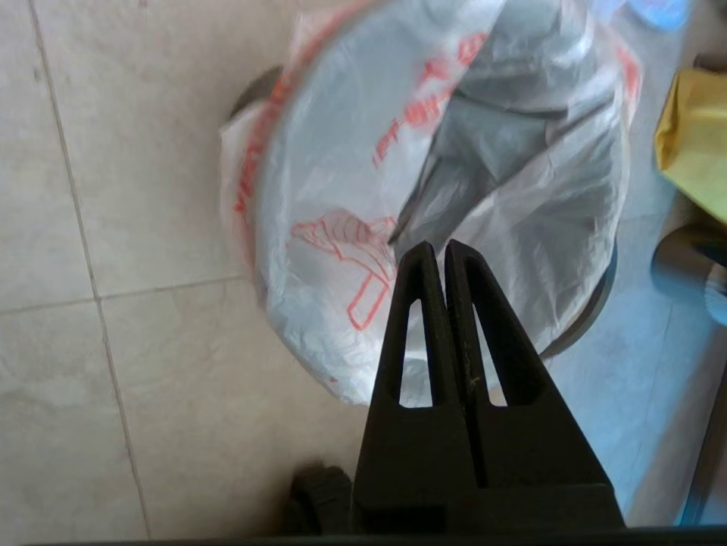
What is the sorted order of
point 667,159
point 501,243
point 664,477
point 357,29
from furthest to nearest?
point 664,477 > point 667,159 > point 501,243 > point 357,29

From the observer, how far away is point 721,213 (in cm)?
70.3

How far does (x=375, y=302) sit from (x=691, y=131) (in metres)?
0.649

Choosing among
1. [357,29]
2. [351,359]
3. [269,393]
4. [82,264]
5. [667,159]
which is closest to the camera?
[357,29]

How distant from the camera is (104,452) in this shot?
529 mm

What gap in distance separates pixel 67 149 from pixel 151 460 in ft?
1.089

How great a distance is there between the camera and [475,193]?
16.24 inches

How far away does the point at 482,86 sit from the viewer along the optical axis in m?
0.332

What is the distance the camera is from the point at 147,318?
0.505 meters

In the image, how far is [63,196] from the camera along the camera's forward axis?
44.6cm

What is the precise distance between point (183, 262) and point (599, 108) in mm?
396

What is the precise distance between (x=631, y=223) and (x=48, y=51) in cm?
77.6

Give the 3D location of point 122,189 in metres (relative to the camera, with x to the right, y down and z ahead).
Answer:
(-0.218, -0.075, 0.462)

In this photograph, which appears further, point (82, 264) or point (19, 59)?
point (82, 264)

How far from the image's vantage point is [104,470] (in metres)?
0.534

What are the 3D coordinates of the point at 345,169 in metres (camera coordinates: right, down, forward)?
(-0.010, -0.058, 0.280)

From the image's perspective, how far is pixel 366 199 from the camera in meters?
0.310

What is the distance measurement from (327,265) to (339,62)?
4.17 inches

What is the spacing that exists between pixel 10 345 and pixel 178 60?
0.298 meters

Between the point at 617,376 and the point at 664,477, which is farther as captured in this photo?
the point at 664,477

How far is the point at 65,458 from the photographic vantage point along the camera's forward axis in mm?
514

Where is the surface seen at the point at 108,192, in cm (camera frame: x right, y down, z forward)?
(-22.8, -7.2, 45.9)

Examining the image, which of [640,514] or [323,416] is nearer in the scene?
[323,416]
